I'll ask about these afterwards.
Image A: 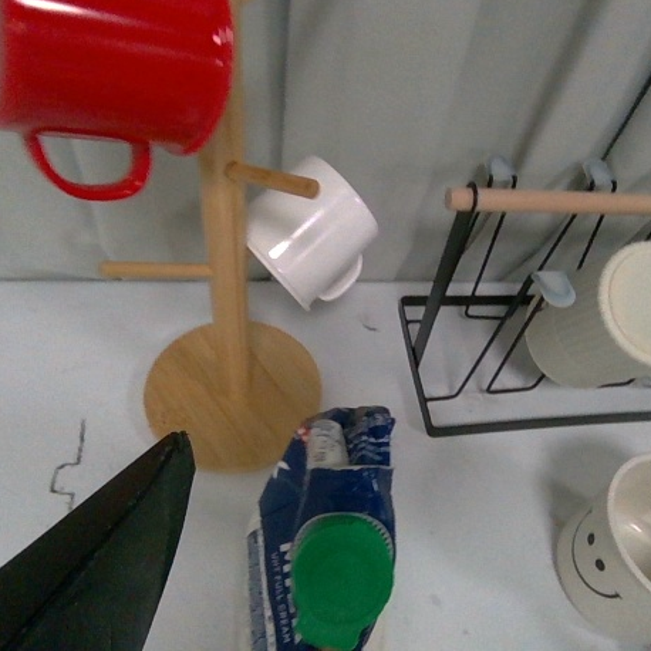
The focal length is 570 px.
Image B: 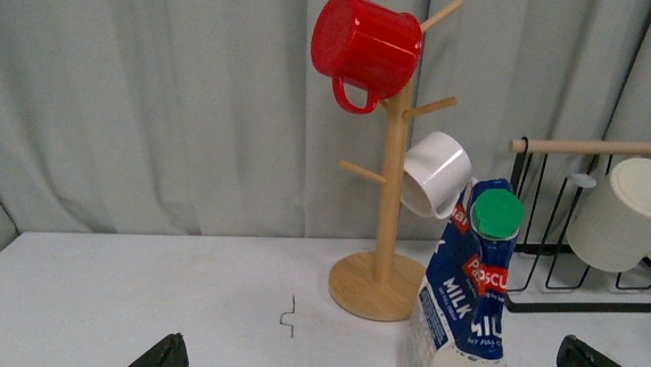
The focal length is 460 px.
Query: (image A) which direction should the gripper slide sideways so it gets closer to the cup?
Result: Left
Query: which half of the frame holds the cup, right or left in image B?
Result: Right
